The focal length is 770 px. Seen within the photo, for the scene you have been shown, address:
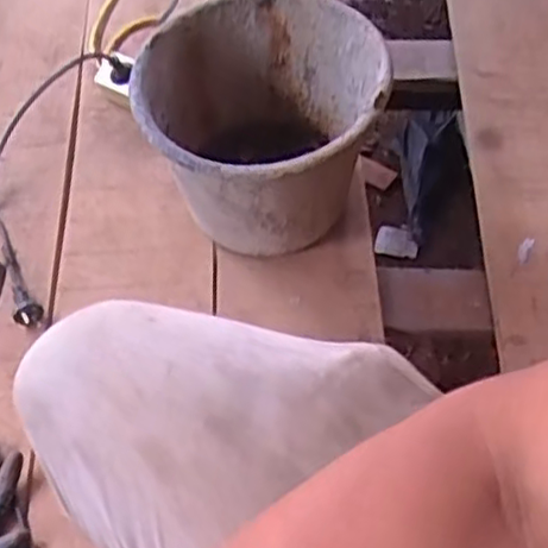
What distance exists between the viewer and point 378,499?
11.88 inches

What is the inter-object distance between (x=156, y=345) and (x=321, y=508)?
167 millimetres

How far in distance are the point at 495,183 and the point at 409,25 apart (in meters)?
1.361

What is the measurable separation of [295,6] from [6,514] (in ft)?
2.122

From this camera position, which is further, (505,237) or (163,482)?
(505,237)

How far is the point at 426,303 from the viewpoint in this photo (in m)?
0.904

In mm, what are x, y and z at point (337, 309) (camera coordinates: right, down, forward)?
(73, 42, 900)

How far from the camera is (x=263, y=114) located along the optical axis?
3.387ft

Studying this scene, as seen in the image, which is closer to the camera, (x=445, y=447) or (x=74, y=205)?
(x=445, y=447)

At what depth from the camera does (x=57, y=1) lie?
4.299ft

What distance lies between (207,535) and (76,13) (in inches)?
41.56

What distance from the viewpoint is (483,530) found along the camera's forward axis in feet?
0.974

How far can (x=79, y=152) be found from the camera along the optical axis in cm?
105.7

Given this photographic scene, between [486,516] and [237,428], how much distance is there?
154 mm

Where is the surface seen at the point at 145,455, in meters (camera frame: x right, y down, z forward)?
(-0.071, 0.100, 0.417)

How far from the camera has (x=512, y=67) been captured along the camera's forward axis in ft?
3.670

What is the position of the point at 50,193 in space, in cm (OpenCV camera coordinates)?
(-29.4, -10.5, 103.0)

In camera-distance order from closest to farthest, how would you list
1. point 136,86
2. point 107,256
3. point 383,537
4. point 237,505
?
point 383,537 < point 237,505 < point 136,86 < point 107,256

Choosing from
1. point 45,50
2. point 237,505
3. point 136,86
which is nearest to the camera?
point 237,505

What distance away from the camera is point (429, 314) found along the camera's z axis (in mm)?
898

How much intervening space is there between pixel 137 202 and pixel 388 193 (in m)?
1.072

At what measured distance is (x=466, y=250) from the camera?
1.804 meters
